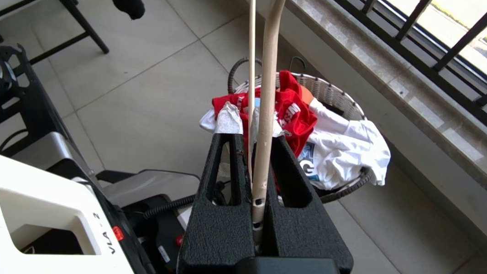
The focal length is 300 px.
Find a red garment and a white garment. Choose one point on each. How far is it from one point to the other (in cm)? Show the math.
Red garment: at (295, 117), depth ≈ 63.1 cm
White garment: at (346, 146), depth ≈ 66.5 cm
Gap in the image plane ≈ 13.9 cm
Depth gap = 66.5 - 63.1 = 3.4 cm
Straight-line distance = √(gap in the image plane² + depth gap²) = √(13.9² + 3.4²) = 14.3 cm
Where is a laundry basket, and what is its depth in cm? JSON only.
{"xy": [330, 95], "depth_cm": 77.9}
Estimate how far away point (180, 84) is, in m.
1.19
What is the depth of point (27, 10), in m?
1.43
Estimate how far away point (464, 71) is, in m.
0.74
